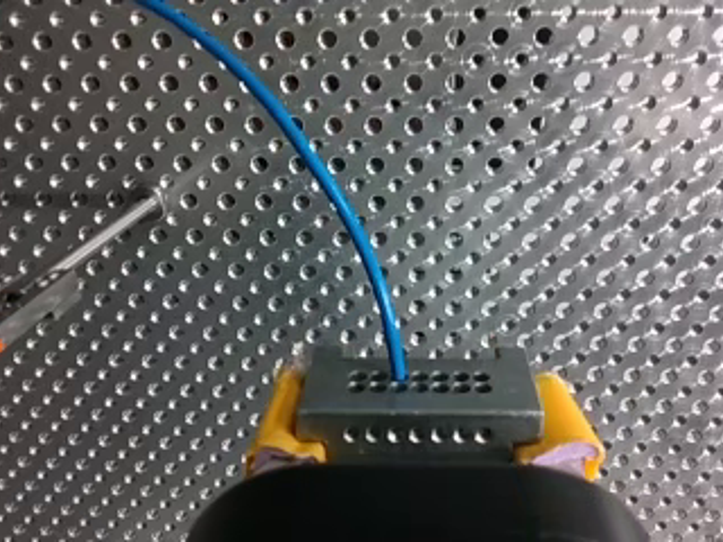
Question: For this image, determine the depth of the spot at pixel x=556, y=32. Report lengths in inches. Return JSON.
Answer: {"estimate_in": 12.2}

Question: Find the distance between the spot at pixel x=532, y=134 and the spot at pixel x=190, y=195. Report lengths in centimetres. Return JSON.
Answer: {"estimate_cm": 18.1}

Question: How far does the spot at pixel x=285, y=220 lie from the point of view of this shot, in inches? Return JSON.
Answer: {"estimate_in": 14.5}

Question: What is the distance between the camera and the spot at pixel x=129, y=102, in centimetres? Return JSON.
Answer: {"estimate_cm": 35.2}

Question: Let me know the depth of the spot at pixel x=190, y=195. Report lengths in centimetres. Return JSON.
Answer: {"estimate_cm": 37.2}

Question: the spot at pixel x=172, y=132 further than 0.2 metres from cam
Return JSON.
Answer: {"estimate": true}

